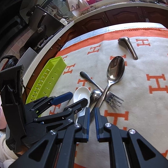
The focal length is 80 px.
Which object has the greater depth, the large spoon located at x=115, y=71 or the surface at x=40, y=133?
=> That's the large spoon located at x=115, y=71.
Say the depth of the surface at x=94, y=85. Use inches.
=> Roughly 7.2 inches.
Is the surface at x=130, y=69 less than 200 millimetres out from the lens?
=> Yes
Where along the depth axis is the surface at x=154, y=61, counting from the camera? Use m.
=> The surface at x=154, y=61 sits about 0.123 metres away.
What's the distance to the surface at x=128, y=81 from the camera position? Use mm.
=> Maybe 142 millimetres.
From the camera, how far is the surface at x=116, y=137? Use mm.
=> That's 53 millimetres.
